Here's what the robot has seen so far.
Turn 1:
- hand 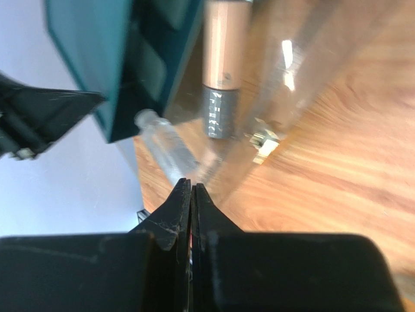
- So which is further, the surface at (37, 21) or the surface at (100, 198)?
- The surface at (100, 198)
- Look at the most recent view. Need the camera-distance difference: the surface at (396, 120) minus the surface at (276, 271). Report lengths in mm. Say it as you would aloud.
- Two hundred ten millimetres
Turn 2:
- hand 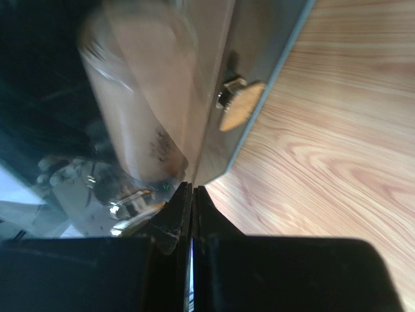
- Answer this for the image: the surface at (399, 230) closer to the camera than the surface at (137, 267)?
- No
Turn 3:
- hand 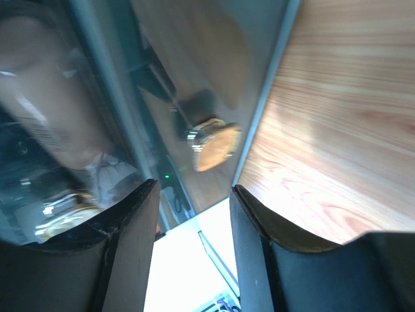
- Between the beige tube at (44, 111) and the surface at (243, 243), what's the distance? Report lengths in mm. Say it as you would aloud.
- Eighty-five millimetres
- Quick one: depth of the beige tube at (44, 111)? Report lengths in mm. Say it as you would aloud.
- Ninety-five millimetres
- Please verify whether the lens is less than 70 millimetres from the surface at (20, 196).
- No
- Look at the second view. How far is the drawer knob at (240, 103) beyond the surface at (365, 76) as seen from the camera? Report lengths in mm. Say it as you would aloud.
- Twenty-seven millimetres
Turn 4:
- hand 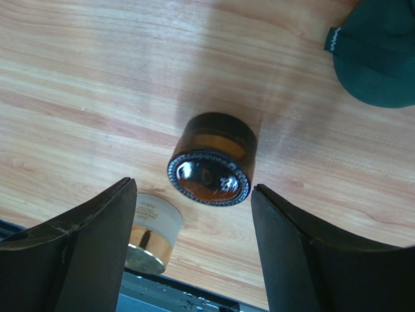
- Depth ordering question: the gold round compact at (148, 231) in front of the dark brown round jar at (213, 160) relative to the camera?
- No
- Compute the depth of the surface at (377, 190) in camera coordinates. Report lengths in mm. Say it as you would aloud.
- One hundred sixty-nine millimetres
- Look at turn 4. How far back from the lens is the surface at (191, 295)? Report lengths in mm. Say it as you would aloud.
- Four hundred eight millimetres
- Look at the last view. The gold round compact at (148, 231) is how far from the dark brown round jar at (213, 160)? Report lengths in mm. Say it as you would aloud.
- One hundred nine millimetres
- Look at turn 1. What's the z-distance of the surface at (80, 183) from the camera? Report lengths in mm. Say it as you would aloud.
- Six hundred seventy-six millimetres
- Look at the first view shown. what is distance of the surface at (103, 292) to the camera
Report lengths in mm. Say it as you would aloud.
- Thirty millimetres
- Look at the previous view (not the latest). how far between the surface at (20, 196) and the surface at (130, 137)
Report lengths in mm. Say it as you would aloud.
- Fifty-four millimetres
